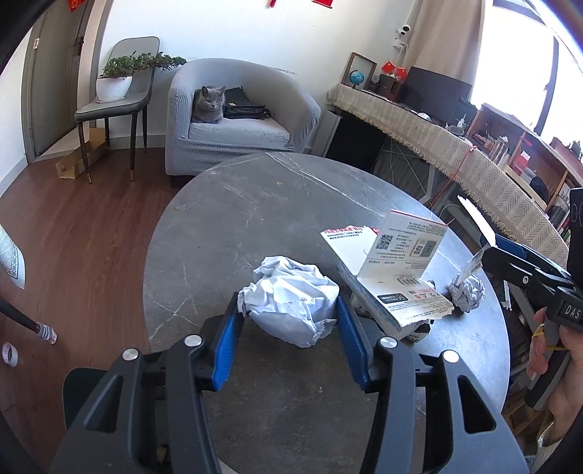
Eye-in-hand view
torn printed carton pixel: (x=393, y=269)
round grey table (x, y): (x=255, y=205)
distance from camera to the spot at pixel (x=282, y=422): 3.7 inches
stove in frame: NO
